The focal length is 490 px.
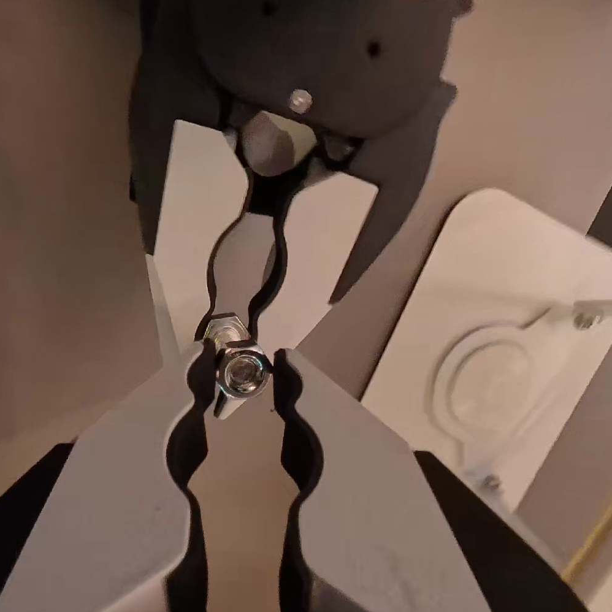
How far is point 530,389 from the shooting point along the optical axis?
37.4 cm

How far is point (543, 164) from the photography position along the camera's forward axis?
0.360 m

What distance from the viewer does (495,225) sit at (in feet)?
1.152

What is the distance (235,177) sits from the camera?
0.161 meters

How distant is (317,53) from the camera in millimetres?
152

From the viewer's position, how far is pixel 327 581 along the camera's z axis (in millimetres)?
64

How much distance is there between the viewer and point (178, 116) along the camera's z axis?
0.501 ft
